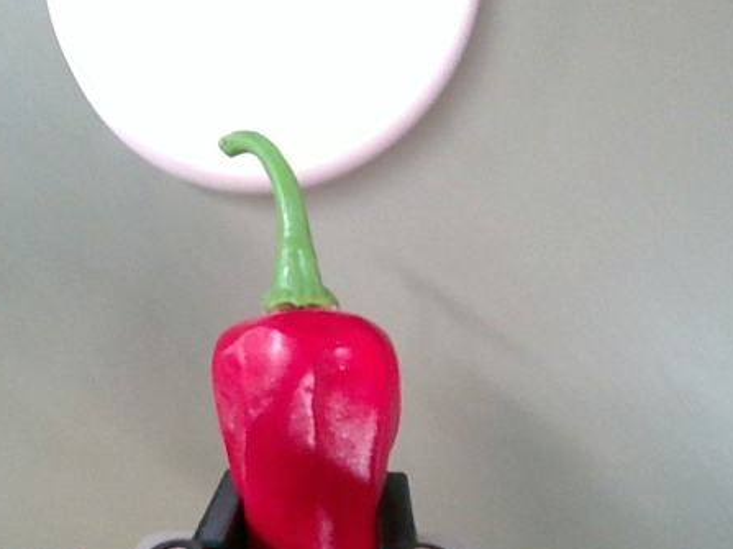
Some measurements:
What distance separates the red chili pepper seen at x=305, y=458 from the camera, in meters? About 0.123 m.
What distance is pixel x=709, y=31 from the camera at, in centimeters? About 28.1 cm.
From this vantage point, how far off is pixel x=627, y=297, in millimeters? About 287 mm.
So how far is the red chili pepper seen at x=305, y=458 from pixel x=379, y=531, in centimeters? About 2.6 cm.
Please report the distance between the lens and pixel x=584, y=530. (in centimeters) About 29.1 cm.
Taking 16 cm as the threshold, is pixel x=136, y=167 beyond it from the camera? Yes.
